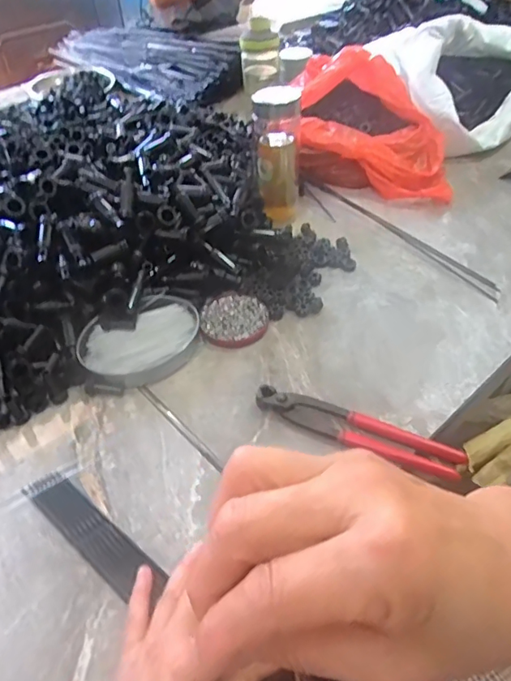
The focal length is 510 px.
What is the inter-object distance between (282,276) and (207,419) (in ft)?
0.748

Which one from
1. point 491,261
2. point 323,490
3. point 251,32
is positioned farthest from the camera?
point 251,32

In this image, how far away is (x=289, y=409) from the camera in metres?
0.506

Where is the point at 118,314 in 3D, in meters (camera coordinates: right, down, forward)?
(-0.152, -0.029, 0.565)

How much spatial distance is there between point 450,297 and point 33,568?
1.734 ft

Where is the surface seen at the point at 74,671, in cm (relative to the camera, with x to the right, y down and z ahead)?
(-12.8, 23.4, 36.0)

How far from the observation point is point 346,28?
4.018 feet

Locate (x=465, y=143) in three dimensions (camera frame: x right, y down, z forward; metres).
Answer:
(0.347, -0.327, 0.845)

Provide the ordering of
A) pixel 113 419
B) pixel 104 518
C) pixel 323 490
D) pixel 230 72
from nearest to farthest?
pixel 323 490 → pixel 104 518 → pixel 113 419 → pixel 230 72

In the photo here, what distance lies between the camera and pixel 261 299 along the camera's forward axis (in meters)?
0.623

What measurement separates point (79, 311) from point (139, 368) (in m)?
0.106

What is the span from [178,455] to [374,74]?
0.741 m

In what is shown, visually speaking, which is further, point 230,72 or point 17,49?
point 17,49

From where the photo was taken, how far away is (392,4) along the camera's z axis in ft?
3.774

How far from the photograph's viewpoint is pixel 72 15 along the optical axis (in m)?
1.847

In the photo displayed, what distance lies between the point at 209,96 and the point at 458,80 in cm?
49.3

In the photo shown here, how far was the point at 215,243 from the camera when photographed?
0.656 meters

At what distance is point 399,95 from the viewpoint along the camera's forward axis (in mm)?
865

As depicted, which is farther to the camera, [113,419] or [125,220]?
[125,220]

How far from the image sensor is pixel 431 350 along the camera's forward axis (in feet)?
1.877

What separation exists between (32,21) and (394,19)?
1.351m

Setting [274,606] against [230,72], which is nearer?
[274,606]

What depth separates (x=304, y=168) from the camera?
0.788 meters
